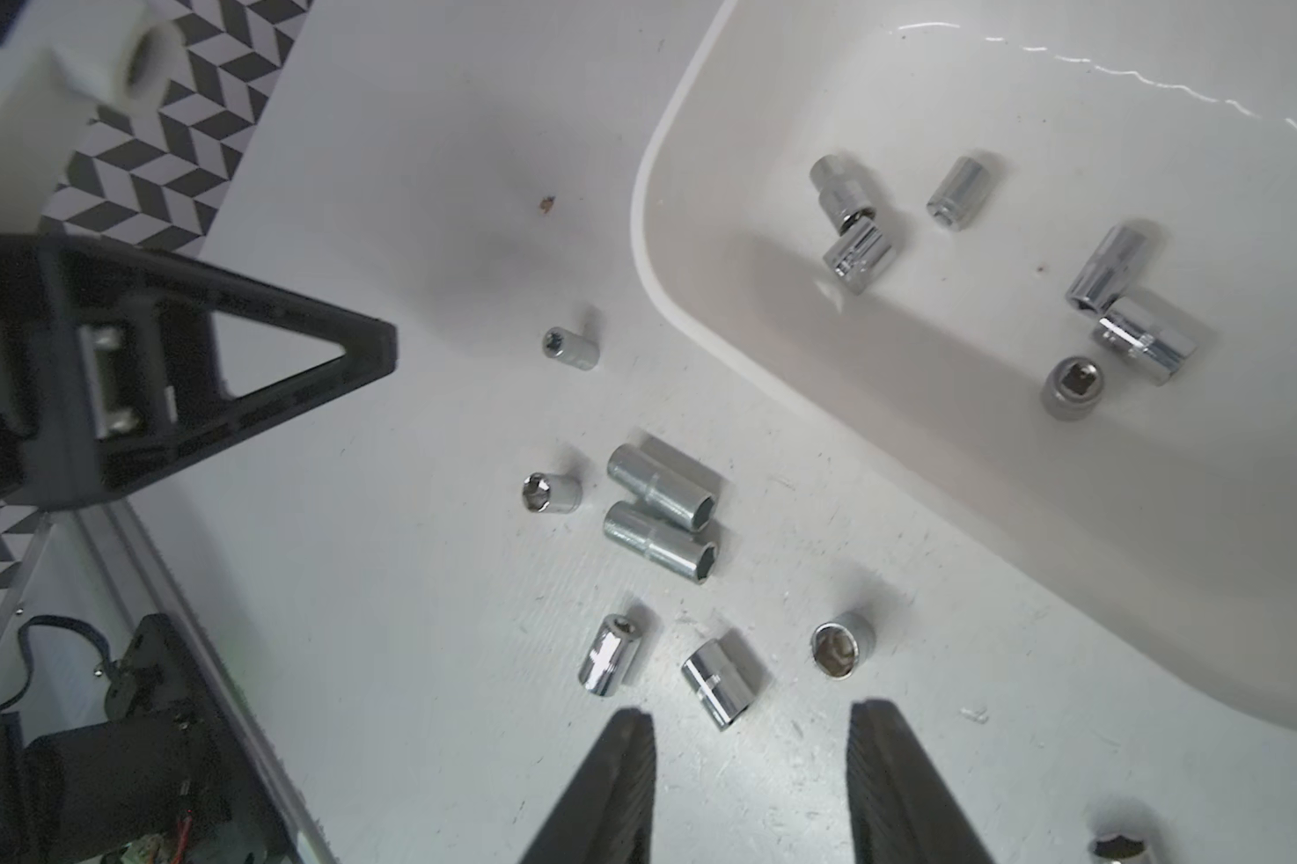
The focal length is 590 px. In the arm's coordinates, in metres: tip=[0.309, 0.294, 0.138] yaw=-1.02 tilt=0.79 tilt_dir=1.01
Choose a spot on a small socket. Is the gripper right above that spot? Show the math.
Small socket: at (961, 194)
Spot straight below the gripper: (852, 625)
Gap right in the picture ≈ 0.045 m
Gap up in the picture ≈ 0.137 m
Picture right, in the arm's axes = (cos(yaw), sin(yaw)) = (cos(-1.02), sin(-1.02)) = (0.523, -0.852)
Picture up, in the arm's axes = (-sin(yaw), cos(yaw)) = (0.852, 0.523)
Move = gap right × picture right + gap up × picture up = 0.045 × (0.523, -0.852) + 0.137 × (0.852, 0.523) = (0.140, 0.033) m
New position = tip + move = (0.309, 0.294) + (0.140, 0.033) = (0.449, 0.327) m
Length of the move = √(0.140² + 0.033²) = 0.144 m
Lined up (within 0.02 m)? 0.144 ≥ 0.02, so no
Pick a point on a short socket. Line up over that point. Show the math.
Short socket: at (603, 670)
Spot straight below the gripper: (852, 625)
Gap right in the picture ≈ -0.094 m
Gap up in the picture ≈ -0.022 m
Picture right, in the arm's axes = (cos(yaw), sin(yaw)) = (cos(-1.02), sin(-1.02)) = (0.523, -0.852)
Picture up, in the arm's axes = (-sin(yaw), cos(yaw)) = (0.852, 0.523)
Move = gap right × picture right + gap up × picture up = -0.094 × (0.523, -0.852) + (-0.022) × (0.852, 0.523) = (-0.068, 0.069) m
New position = tip + move = (0.309, 0.294) + (-0.068, 0.069) = (0.241, 0.363) m
Length of the move = √((-0.068)² + 0.069²) = 0.097 m
Lined up before the move (within 0.02 m)? 0.097 ≥ 0.02, so no
